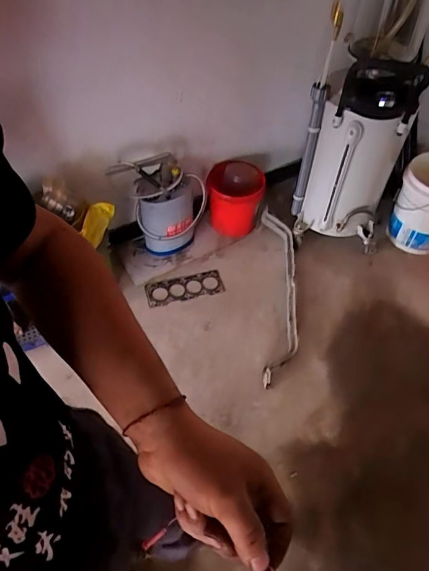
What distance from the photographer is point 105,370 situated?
348 millimetres

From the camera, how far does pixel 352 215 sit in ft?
5.669

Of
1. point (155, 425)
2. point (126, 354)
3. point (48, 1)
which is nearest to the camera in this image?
point (155, 425)

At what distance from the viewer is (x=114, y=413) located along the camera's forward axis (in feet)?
1.152

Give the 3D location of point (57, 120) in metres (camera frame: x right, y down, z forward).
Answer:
(-0.568, -0.599, 1.495)

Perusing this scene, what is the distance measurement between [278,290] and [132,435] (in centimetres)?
137.4

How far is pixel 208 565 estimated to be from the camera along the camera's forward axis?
3.845ft

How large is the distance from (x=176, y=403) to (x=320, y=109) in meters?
1.355

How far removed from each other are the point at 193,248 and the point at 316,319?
0.629m

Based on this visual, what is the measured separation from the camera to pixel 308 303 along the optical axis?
1703 mm

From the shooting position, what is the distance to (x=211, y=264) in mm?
1812

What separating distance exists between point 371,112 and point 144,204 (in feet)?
2.788

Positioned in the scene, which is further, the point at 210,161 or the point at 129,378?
the point at 210,161

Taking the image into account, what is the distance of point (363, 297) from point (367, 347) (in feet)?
0.662

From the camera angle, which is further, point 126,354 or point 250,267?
point 250,267

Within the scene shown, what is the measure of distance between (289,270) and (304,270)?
0.069 metres

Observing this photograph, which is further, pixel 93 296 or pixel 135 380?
pixel 93 296

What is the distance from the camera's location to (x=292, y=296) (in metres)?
1.651

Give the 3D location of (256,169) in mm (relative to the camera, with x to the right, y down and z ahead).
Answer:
(181, -492, 1754)

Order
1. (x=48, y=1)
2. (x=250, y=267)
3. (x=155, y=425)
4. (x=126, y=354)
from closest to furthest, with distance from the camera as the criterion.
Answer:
(x=155, y=425) → (x=126, y=354) → (x=48, y=1) → (x=250, y=267)

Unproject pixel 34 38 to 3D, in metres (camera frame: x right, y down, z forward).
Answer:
(-0.624, -0.857, 1.429)

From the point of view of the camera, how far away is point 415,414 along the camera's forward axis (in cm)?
170.0

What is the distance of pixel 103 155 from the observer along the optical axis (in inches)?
58.18
